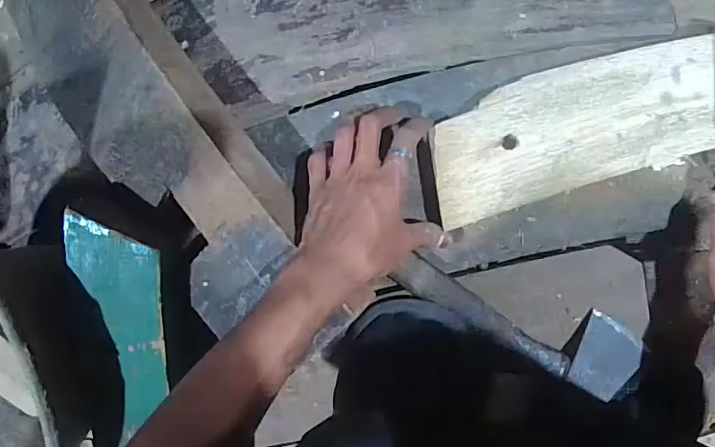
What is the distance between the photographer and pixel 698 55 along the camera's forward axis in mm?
383

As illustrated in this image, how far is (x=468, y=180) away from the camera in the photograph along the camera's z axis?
44.8 cm

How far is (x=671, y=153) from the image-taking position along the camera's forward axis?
407 mm

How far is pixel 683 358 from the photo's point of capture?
428mm

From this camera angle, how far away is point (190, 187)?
44.2 cm

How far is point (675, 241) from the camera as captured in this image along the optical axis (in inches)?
17.69

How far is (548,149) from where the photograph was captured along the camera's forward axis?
1.406 feet

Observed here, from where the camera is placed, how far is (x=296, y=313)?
14.15 inches

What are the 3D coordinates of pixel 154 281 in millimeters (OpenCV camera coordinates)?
(-174, 40, 420)

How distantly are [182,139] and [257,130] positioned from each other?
8.8 centimetres

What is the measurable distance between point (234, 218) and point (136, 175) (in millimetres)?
110

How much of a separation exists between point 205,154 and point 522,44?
0.949ft

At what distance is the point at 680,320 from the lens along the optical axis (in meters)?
0.437

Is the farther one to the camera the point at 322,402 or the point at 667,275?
the point at 322,402

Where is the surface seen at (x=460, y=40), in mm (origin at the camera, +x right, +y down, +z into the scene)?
(82, -168, 453)

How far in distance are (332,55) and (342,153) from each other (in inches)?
4.24

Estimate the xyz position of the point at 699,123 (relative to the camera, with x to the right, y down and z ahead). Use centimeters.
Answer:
(29.2, -10.4, 39.3)

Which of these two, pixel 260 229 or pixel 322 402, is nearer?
pixel 260 229

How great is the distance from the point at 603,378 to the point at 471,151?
0.251m

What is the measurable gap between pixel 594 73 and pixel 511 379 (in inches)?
11.78
